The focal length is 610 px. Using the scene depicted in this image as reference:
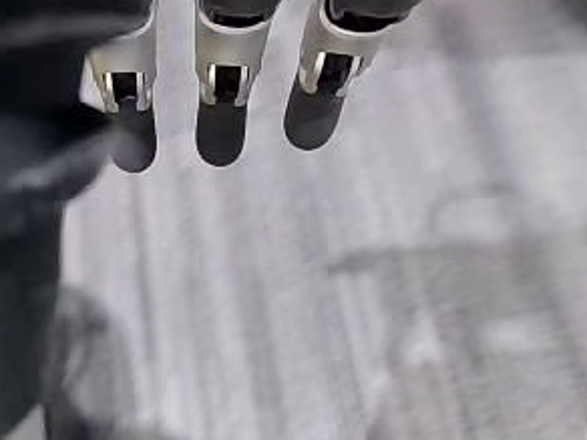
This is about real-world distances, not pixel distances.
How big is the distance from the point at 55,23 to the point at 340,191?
0.60 meters

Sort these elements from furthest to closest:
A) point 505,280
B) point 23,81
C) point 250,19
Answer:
point 505,280 > point 250,19 > point 23,81

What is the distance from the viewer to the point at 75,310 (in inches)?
25.49

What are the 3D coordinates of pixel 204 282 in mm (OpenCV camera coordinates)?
(-95, 66, 637)

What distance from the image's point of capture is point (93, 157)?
66mm

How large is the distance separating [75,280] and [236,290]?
0.612 ft

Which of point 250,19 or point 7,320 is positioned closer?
point 7,320

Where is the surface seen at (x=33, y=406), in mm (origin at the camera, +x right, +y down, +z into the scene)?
(-31, 23, 71)

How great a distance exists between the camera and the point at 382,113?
0.67 m

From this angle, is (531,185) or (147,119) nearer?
(147,119)

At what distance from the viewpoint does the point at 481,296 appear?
602mm

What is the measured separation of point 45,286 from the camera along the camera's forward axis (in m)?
0.07

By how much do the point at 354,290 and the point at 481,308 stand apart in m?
0.11

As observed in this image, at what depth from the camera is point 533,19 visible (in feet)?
2.23

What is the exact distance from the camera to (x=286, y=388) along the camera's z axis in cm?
59.6

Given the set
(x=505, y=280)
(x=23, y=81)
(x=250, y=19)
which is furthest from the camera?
(x=505, y=280)

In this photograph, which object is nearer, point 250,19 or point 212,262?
point 250,19

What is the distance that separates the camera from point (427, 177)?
2.107 feet

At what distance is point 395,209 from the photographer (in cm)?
63.5

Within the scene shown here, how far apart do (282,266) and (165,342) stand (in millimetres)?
144

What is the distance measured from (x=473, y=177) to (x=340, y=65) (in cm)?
52.4

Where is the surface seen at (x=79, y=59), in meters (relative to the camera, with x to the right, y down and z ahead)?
(-0.023, -0.017, 0.063)

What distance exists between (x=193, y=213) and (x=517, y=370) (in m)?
0.34
